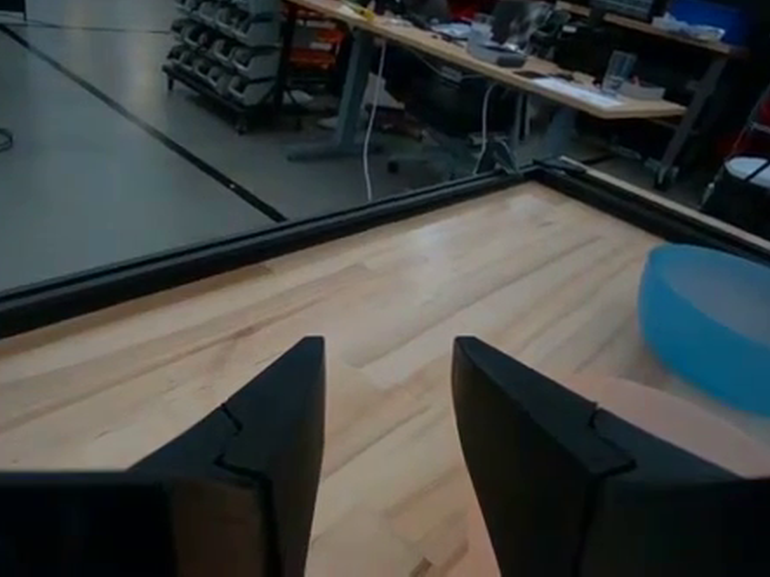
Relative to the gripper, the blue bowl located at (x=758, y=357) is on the right.
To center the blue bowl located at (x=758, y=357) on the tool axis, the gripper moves 24.6cm right and 11.3cm down.
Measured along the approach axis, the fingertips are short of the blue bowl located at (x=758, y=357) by 21.0cm.
